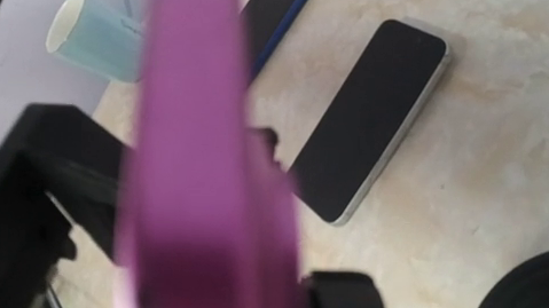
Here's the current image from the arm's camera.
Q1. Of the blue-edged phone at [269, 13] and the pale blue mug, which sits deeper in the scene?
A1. The pale blue mug.

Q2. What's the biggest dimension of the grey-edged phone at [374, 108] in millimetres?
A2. 143 millimetres.

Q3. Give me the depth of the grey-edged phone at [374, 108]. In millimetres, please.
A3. 391 millimetres.

